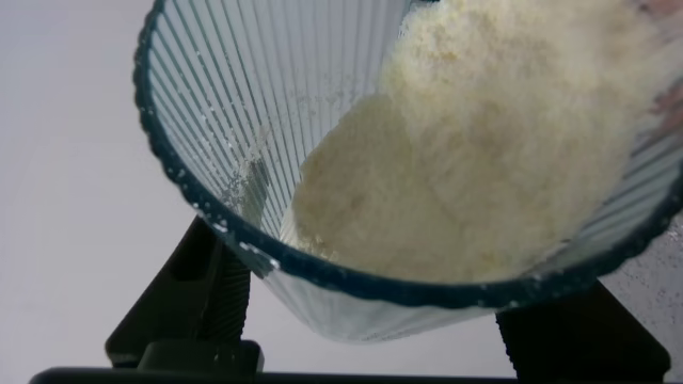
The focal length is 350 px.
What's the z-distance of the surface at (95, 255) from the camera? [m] It's 0.371m away.
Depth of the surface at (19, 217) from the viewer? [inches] Maybe 14.6in.
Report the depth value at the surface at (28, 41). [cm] The depth is 35.1cm.
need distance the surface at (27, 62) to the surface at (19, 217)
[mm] 164mm or so.
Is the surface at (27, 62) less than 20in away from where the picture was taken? yep
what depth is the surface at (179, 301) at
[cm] The surface at (179, 301) sits about 7.3cm away.
